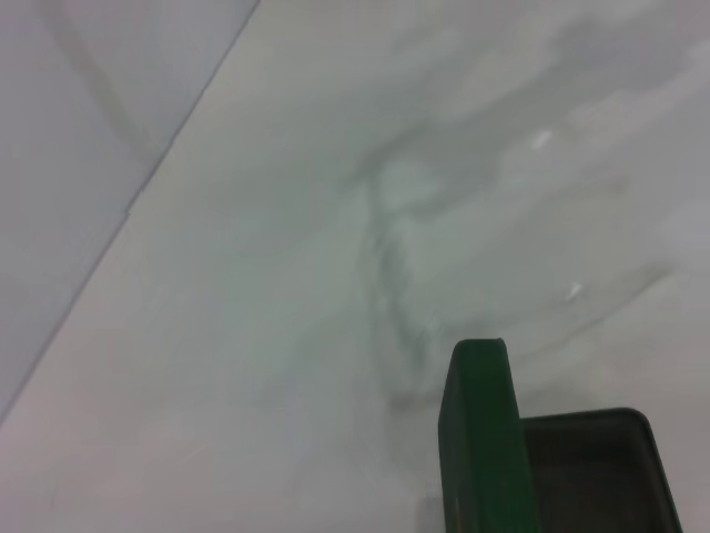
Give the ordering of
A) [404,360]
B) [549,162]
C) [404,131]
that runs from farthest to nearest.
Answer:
[404,131], [549,162], [404,360]

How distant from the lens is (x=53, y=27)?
1.508 ft

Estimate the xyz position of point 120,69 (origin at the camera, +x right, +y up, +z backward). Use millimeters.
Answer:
(-173, 153, -519)

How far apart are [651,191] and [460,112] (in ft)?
0.505

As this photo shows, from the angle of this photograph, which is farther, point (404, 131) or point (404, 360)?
point (404, 131)

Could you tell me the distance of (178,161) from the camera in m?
0.564

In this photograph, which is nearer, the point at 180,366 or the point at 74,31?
the point at 180,366

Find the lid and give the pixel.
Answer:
(479, 439)

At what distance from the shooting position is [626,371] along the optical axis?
0.322m

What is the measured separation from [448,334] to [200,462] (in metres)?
0.150

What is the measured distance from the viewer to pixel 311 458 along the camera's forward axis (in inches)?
13.54

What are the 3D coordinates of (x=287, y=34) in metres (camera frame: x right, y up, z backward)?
(-0.057, 0.224, -0.649)

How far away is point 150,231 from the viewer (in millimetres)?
514

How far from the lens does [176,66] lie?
0.581m

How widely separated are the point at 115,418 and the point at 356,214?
0.646 feet

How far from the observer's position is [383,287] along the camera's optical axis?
0.404 m

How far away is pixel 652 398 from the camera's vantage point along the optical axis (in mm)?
310

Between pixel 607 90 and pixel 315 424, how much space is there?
0.297 m
